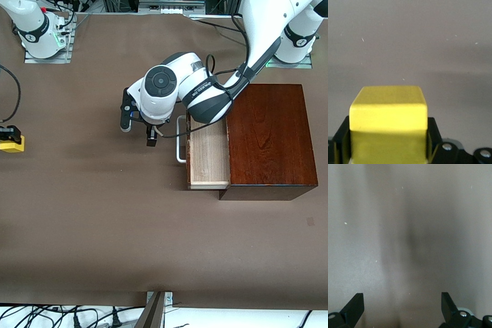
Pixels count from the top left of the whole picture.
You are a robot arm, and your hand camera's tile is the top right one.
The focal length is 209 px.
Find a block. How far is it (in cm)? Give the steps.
Position in the image: (389, 132)
Opposite edges: (350, 132), (427, 130)
Span in the image = sqrt((427 - 350)^2 + (132 - 130)^2) = 77 px
Actual span ≈ 4.9 cm
Depth = focal length * actual span / span in the image = 209 * 4.9 / 77 = 13.3 cm
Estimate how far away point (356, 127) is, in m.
0.131
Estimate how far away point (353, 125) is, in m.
0.131
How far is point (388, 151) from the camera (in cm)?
13.2
